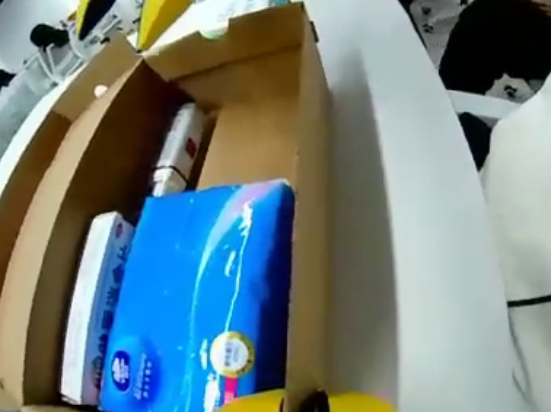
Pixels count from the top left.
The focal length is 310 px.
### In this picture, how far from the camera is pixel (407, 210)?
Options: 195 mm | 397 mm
195 mm

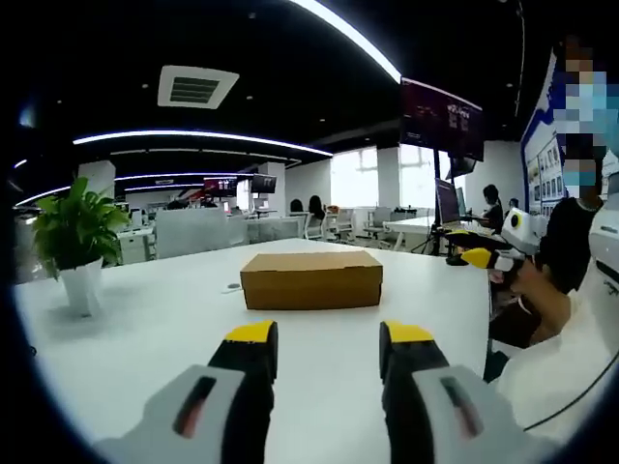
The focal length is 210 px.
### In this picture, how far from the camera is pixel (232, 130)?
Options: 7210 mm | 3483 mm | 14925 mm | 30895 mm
3483 mm

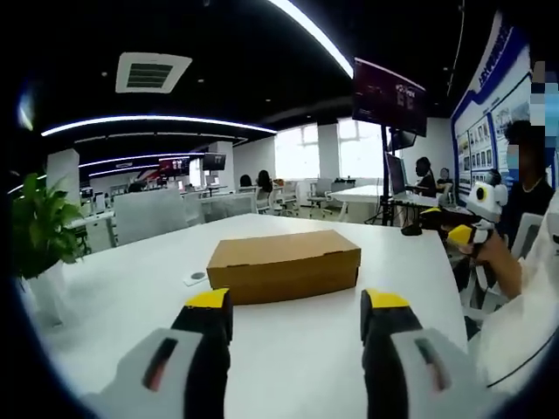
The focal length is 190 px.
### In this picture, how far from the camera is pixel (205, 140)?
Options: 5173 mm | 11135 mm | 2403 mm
5173 mm

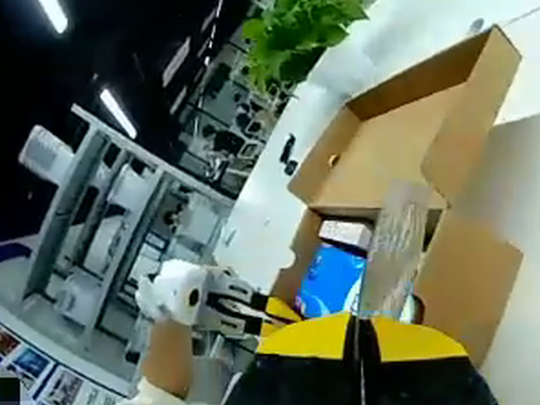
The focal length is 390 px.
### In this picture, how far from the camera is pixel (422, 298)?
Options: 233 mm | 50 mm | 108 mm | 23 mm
233 mm

